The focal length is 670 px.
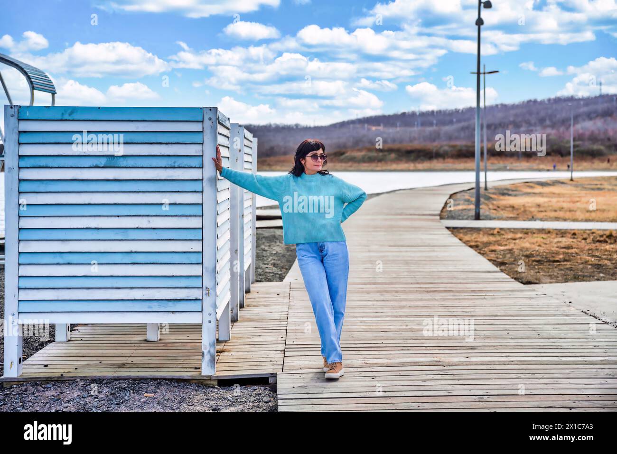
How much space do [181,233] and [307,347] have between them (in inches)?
64.9

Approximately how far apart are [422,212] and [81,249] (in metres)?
18.2

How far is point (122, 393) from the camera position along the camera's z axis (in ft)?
16.5

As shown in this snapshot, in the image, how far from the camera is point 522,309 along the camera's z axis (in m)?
7.56

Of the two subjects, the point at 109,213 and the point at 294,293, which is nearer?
the point at 109,213

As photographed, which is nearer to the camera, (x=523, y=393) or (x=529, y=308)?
(x=523, y=393)

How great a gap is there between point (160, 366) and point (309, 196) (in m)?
1.99

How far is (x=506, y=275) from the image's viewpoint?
992 cm

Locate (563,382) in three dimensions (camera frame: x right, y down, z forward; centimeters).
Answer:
(189, 115, 496)

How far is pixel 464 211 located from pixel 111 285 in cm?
2185

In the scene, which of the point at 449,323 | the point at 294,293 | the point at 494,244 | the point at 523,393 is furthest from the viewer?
the point at 494,244

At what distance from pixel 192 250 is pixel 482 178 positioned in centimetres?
7239

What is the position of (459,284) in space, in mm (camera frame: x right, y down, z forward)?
(2067, 794, 9172)

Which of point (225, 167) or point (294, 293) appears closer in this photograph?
point (225, 167)

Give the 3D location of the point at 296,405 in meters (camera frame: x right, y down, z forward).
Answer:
(-0.08, 1.21, 4.53)

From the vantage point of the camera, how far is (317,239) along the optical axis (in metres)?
4.91

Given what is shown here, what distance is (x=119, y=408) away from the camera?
4750 mm

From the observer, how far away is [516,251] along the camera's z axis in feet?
49.2

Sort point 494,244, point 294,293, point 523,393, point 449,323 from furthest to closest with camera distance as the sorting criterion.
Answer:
point 494,244, point 294,293, point 449,323, point 523,393

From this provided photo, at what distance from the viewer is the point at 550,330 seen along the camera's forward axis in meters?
6.56

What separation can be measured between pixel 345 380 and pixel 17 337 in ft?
8.48

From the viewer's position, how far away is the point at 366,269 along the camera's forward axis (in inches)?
421

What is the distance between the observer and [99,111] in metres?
5.03
